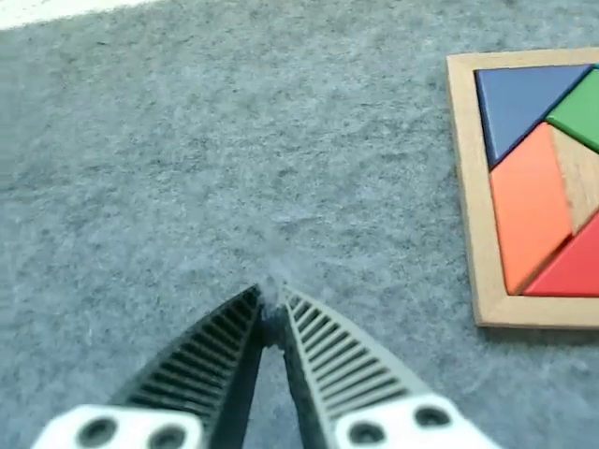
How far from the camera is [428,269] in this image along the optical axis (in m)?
0.162

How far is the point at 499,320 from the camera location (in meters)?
0.143

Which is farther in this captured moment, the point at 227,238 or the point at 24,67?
the point at 24,67

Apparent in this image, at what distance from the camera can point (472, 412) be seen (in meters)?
0.142

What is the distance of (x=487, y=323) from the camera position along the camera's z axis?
0.145 metres

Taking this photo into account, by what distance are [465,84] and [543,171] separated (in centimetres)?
5.0

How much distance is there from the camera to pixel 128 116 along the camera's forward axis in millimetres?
212

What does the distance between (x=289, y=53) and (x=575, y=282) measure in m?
0.160

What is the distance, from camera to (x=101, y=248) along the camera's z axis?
185 millimetres

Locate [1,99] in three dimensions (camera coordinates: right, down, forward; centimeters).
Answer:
(-16.2, -6.8, 22.9)

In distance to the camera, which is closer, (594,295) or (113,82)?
(594,295)

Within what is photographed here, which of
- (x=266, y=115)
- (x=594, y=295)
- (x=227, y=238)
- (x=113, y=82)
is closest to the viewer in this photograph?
(x=594, y=295)

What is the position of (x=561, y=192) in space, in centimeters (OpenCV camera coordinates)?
(9.7, -1.2, 15.7)

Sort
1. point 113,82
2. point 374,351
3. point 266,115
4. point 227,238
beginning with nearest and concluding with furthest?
point 374,351, point 227,238, point 266,115, point 113,82

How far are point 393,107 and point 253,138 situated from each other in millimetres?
66

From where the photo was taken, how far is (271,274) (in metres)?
0.169

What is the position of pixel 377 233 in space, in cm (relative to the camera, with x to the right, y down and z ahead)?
(3.2, 0.3, 17.0)

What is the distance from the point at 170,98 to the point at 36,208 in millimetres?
81

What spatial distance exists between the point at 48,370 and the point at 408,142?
17.4 cm

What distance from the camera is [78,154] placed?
0.207 metres

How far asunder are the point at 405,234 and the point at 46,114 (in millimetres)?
191

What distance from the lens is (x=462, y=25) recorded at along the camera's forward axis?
20.6 centimetres

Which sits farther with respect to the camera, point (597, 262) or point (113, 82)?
point (113, 82)
